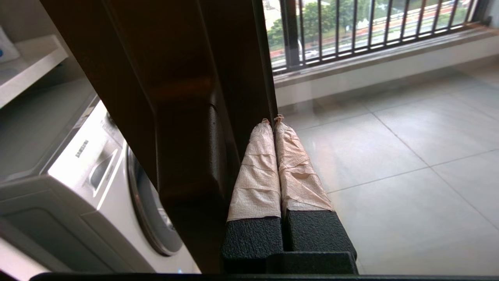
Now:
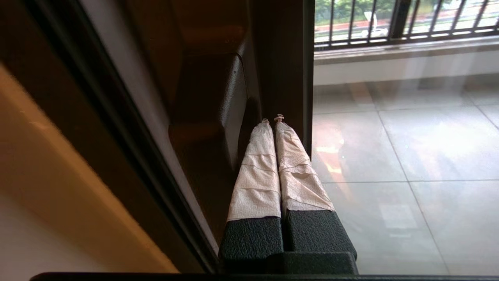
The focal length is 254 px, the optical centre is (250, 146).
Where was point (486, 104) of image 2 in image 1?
[379, 110]
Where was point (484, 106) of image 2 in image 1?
[377, 112]
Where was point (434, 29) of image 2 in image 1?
[323, 53]
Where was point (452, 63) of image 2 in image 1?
[344, 80]
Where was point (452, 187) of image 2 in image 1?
[362, 191]
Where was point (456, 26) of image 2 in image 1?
[340, 49]
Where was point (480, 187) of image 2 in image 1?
[385, 186]
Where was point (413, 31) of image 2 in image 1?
[306, 57]
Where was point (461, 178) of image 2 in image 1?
[369, 181]
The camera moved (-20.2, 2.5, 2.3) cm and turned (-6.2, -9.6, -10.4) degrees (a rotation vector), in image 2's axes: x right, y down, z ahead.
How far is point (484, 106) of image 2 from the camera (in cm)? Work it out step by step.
Match in image 1: (377, 112)
Lens distortion: small
With the camera's turn undone = (377, 112) rotated by (6.2, 9.6, 10.4) degrees = (446, 109)
Parallax in x = 446 − 484 = -38 px
Pixels from centre = 446 − 250 = 196 px
Depth = (focal length × move right − pixels from centre × move ahead) ÷ parallax = (254 × (-20.2) − 196 × 2.3) ÷ (-38) = (-5130.8 − 450.8) ÷ (-38) = -5581.6 ÷ (-38) = 146.9 cm
